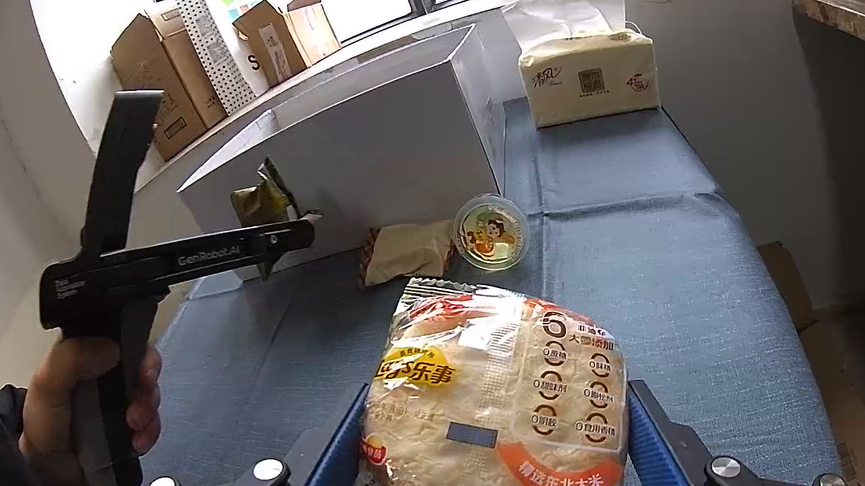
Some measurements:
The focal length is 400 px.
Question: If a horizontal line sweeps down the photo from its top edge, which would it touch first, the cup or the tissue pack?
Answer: The tissue pack

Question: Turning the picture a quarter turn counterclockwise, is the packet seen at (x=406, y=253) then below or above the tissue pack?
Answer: Below

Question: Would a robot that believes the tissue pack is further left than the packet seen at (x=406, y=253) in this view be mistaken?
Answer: Yes

